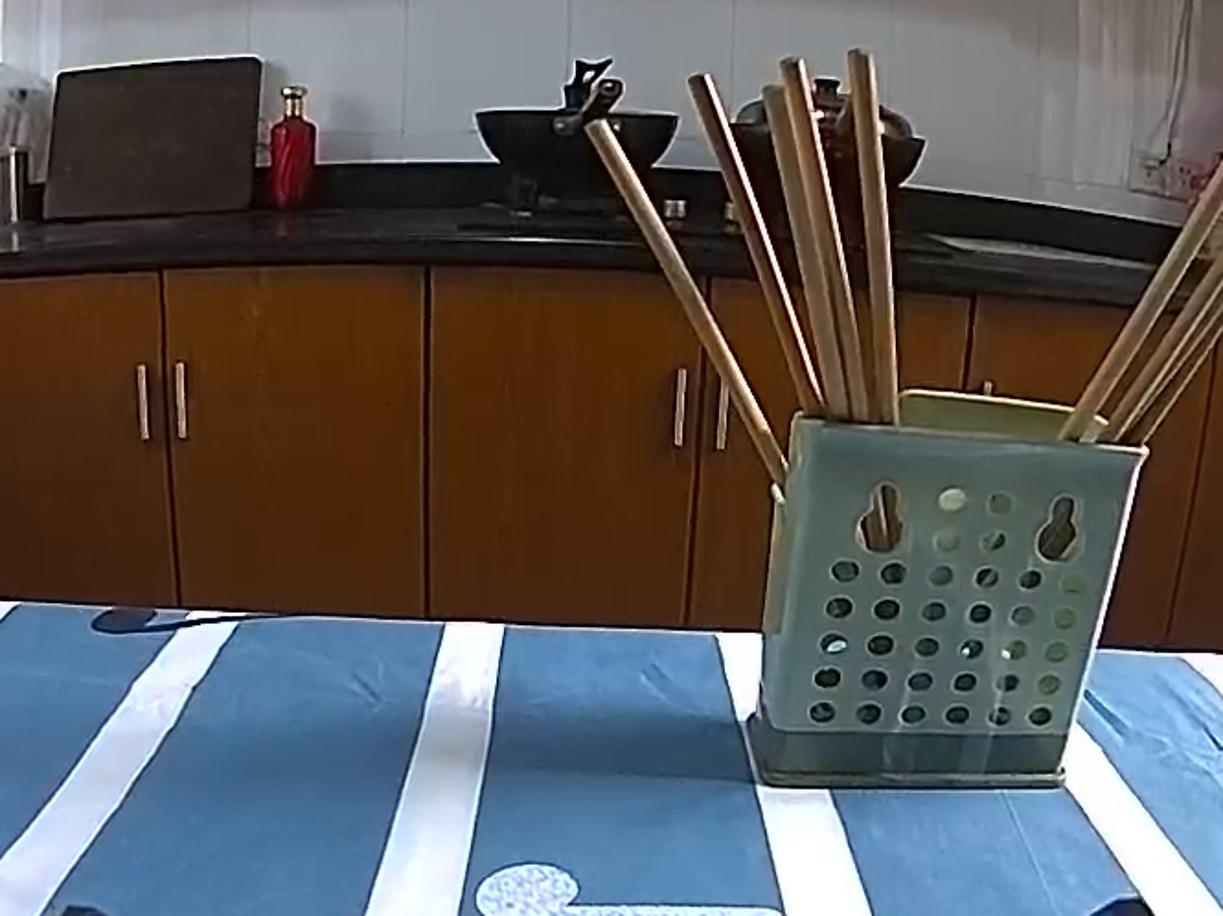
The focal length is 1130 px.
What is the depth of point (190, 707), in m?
0.451
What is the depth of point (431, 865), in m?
0.362
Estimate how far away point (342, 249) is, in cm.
143.3
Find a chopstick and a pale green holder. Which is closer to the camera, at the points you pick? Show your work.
Chopstick: at (883, 315), depth ≈ 34.2 cm
Pale green holder: at (944, 556), depth ≈ 39.0 cm
Depths: 34.2 < 39.0
Closer to the camera: chopstick
